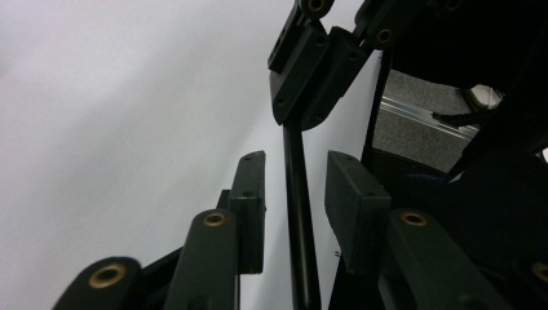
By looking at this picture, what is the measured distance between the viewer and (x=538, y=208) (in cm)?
21.0

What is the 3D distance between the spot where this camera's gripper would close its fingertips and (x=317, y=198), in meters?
0.072

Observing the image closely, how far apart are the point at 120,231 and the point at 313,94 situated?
122 millimetres

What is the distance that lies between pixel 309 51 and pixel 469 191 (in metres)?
0.201

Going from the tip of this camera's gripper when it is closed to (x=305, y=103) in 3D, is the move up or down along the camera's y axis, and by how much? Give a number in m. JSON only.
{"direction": "up", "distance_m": 0.029}

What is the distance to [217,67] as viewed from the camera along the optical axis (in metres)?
0.231

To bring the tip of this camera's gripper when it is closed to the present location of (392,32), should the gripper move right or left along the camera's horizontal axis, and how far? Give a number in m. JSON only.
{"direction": "right", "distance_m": 0.033}

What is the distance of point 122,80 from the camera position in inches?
8.09

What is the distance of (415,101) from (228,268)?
153.5cm

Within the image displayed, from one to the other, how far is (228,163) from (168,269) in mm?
114

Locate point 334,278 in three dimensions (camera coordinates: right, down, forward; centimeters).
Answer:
(3.3, 6.8, 15.4)

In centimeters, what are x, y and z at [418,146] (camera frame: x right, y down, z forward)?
(62.3, -3.7, 120.8)

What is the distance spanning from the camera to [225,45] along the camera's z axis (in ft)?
0.816

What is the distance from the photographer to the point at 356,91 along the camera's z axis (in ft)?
0.809

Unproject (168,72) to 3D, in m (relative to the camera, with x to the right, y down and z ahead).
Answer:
(-0.082, -0.064, 0.218)

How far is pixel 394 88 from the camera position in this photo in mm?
1416

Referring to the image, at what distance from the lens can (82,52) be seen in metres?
0.214

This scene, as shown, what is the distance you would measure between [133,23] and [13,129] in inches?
5.09

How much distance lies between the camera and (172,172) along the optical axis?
0.564ft

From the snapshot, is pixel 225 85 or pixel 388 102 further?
pixel 388 102

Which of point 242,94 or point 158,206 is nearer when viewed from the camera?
point 158,206

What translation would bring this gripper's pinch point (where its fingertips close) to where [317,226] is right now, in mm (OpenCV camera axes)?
(17, 36, 56)

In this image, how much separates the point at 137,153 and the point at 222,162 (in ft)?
0.174

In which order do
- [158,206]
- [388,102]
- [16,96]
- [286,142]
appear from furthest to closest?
[388,102]
[16,96]
[158,206]
[286,142]

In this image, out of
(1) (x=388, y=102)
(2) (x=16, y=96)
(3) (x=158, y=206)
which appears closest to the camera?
(3) (x=158, y=206)

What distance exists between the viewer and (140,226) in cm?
15.1
